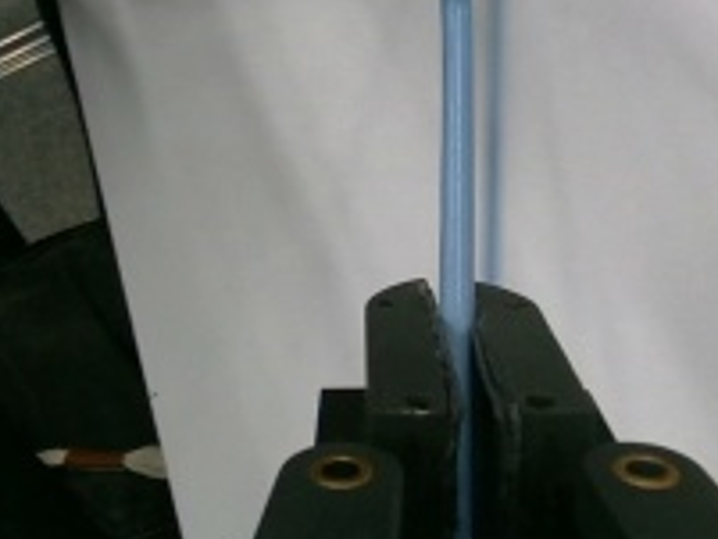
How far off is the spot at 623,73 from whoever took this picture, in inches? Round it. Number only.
10
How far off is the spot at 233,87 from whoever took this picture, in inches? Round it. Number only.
12
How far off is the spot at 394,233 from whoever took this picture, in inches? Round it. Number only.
10
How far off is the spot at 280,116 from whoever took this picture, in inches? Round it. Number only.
11
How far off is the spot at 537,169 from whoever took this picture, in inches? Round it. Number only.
10
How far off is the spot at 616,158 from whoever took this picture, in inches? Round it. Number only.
10
